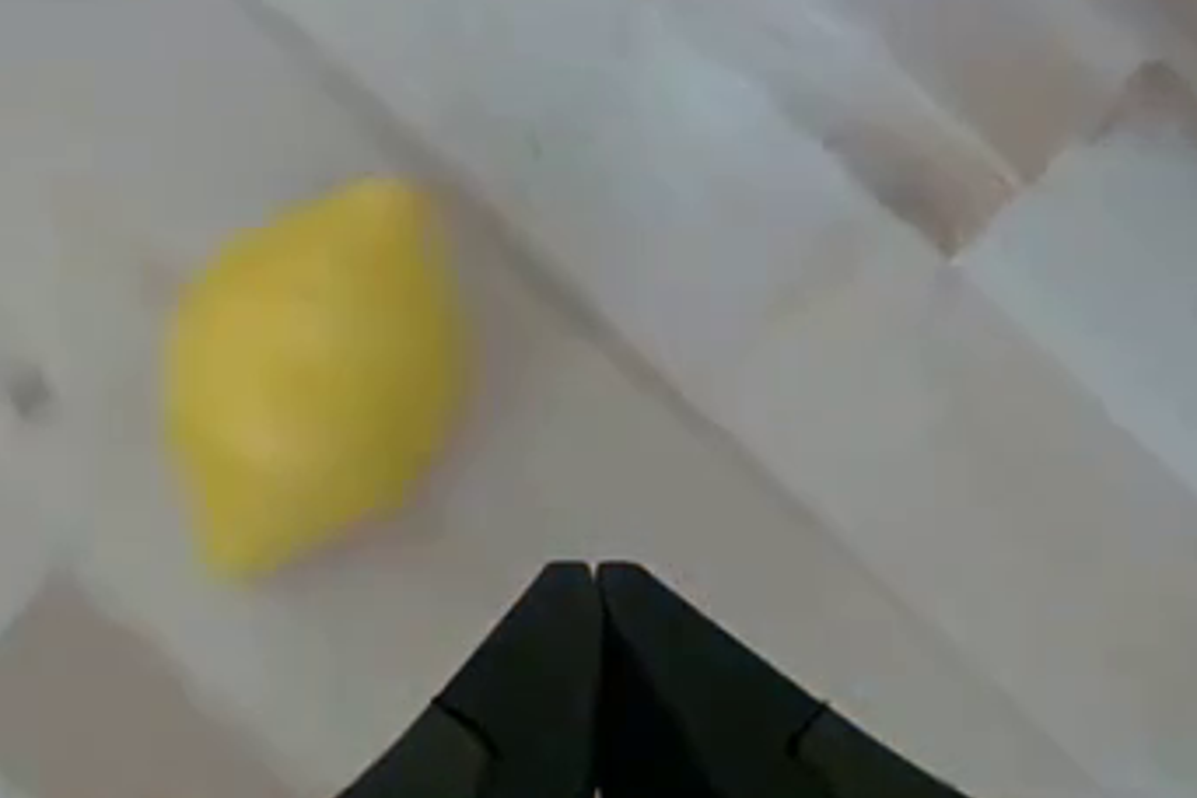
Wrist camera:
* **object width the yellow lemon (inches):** 1.8
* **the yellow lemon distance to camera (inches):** 6.1
